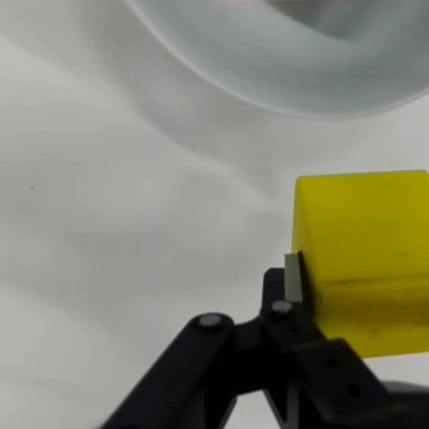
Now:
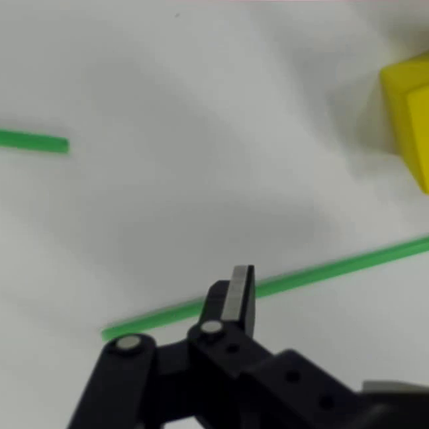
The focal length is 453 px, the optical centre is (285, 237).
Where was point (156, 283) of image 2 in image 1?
[76, 409]
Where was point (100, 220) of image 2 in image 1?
[4, 368]
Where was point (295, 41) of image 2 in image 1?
[146, 182]
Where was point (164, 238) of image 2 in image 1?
[72, 369]
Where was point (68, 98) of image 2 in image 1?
out of view
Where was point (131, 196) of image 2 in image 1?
[29, 342]
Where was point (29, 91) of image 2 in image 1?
out of view
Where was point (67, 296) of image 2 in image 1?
out of view
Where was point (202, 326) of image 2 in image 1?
on the gripper
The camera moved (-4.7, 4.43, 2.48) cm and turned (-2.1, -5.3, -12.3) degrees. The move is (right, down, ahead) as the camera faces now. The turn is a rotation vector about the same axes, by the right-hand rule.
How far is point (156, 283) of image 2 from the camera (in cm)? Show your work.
Same point in image 1: (76, 409)
Lens distortion: small
Corrected for the turn = (76, 409) rotated by (2.1, 5.3, 12.3) degrees = (99, 343)
Parallax in y = 343 - 283 = 60 px
Pixels from centre = 343 - 237 = 106 px
Depth = (focal length * move down - pixels from centre * move ahead) / parallax = (453 * 4.43 - 106 * 2.48) / 60 = (2006.79 - 262.88) / 60 = 1743.91 / 60 = 29.1 cm
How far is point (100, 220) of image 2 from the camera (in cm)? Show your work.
Same point in image 1: (4, 368)
Lens distortion: small
Corrected for the turn = (4, 368) rotated by (2.1, 5.3, 12.3) degrees = (43, 289)
Parallax in y = 289 - 220 = 69 px
Pixels from centre = 289 - 237 = 52 px
Depth = (focal length * move down - pixels from centre * move ahead) / parallax = (453 * 4.43 - 52 * 2.48) / 69 = (2006.79 - 128.96) / 69 = 1877.83 / 69 = 27.2 cm
